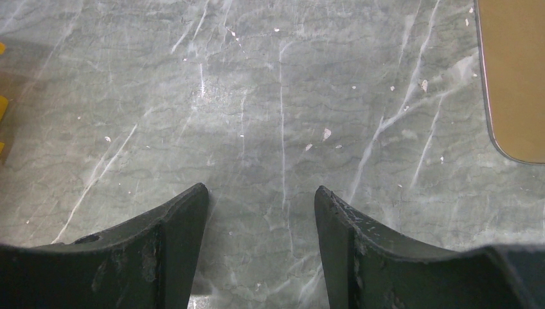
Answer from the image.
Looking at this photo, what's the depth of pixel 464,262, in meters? That's 0.039 m.
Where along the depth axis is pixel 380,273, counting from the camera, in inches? Somewhere near 2.4 in.
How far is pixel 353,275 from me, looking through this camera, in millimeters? Estimated at 80 mm.
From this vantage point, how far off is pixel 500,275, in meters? The camera is 0.033 m from pixel 500,275.
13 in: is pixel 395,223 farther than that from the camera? no
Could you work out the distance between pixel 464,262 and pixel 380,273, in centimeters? Close to 2.4 cm.
